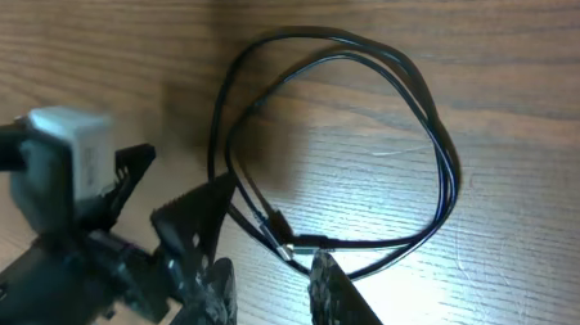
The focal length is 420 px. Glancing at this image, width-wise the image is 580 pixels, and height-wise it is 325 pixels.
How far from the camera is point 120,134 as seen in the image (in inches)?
14.77

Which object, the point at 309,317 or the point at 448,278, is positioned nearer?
the point at 448,278

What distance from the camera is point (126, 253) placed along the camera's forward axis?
221 mm

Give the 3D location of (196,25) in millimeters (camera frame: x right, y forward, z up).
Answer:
(-73, 318, 107)

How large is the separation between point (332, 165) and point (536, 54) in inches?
5.39

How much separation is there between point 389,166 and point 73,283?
0.662 feet

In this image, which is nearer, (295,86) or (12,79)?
(295,86)

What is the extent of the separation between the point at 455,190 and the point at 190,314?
9.02 inches

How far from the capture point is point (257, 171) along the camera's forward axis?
0.322m

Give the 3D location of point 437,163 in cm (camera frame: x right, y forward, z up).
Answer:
(9.2, 26.7, -0.1)

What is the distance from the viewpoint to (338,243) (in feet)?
1.007

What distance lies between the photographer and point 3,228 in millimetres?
489

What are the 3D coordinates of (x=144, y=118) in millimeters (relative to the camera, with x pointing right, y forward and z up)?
(-128, 359, 39)

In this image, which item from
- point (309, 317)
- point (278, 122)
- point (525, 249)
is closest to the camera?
point (525, 249)

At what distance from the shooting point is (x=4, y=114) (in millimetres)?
442

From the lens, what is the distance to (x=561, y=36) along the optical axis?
22.8 centimetres

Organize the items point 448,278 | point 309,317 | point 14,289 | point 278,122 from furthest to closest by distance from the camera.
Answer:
1. point 309,317
2. point 278,122
3. point 448,278
4. point 14,289

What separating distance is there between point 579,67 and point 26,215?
0.315 m

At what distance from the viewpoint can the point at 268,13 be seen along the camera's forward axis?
11.48 inches

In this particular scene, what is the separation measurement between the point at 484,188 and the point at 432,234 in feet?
0.144

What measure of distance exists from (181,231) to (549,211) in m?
0.210

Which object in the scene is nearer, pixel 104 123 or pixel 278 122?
pixel 104 123

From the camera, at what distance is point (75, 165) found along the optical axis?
0.655 feet
